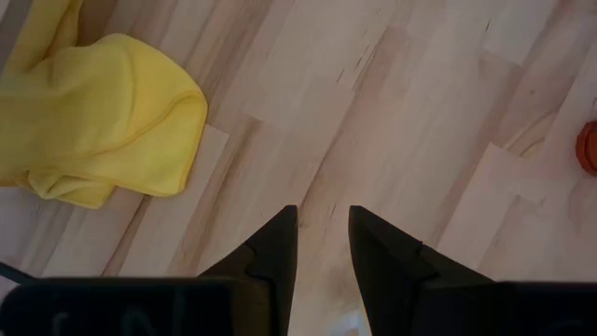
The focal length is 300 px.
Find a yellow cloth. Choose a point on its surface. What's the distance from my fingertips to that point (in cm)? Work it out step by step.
Where the fingertips would meet: at (328, 224), depth ≈ 11.0 cm
Yellow cloth: at (104, 105), depth ≈ 27.2 cm
Forward = object depth - fingertip depth = 27.2 - 11.0 = 16.2 cm
Right of the fingertips ≈ -18.8 cm
Down from the fingertips ≈ -7.9 cm
Total distance = √(forward² + right² + down²) = √(16.2² + (-18.8)² + (-7.9)²) = 26.0 cm
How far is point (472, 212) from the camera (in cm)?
29.5
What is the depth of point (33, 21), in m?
0.251
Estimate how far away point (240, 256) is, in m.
0.069
